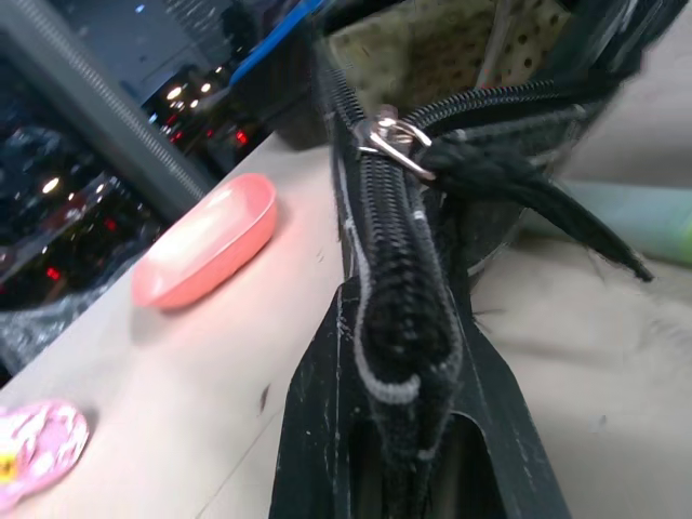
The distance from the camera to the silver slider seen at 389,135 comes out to 7.3 cm.
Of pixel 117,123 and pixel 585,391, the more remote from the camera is pixel 117,123.
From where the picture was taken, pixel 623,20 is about 8.0 cm away.
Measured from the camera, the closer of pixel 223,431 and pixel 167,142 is pixel 223,431.
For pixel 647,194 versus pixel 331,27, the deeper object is pixel 647,194.
